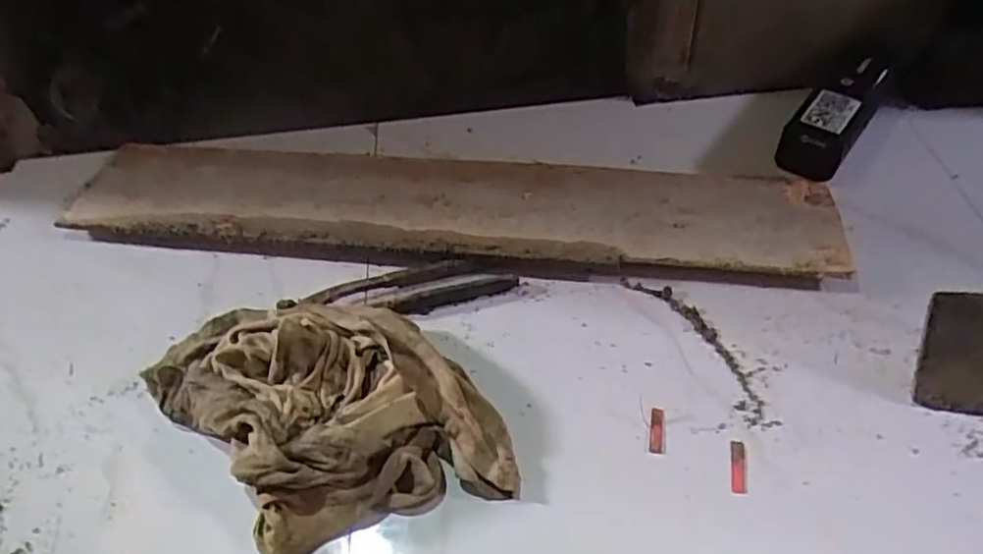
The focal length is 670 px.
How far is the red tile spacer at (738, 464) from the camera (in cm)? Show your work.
Edge pixels: (737, 440), (738, 494)
True span ≈ 4.1 cm
Span in the image = √((738 - 737)² + (494 - 440)²) = 54 px
Distance = focal length × true span / span in the image = 670 × 4.1 / 54 = 50.9 cm
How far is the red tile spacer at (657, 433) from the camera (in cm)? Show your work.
Edge pixels: (658, 408), (656, 454)
True span ≈ 3.7 cm
Span in the image = √((658 - 656)² + (454 - 408)²) = 46 px
Distance = focal length × true span / span in the image = 670 × 3.7 / 46 = 53.9 cm
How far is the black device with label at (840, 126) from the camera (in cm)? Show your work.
Edge pixels: (875, 56), (796, 175)
True span ≈ 14.8 cm
Span in the image = √((875 - 796)² + (175 - 56)²) = 143 px
Distance = focal length × true span / span in the image = 670 × 14.8 / 143 = 69.3 cm
